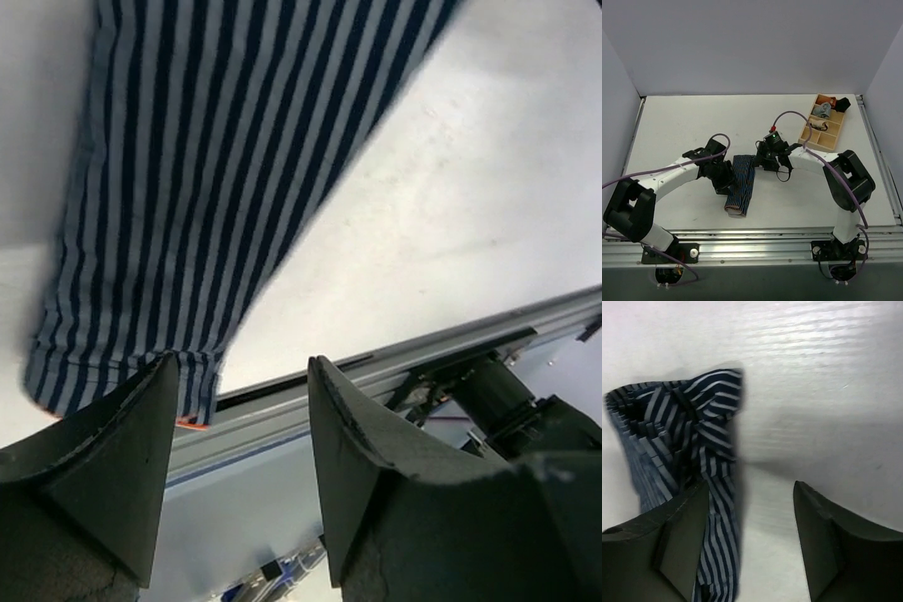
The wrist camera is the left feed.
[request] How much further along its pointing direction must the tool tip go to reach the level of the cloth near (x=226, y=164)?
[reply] Roughly 4.1 centimeters.
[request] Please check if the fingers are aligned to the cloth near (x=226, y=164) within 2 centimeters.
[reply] No.
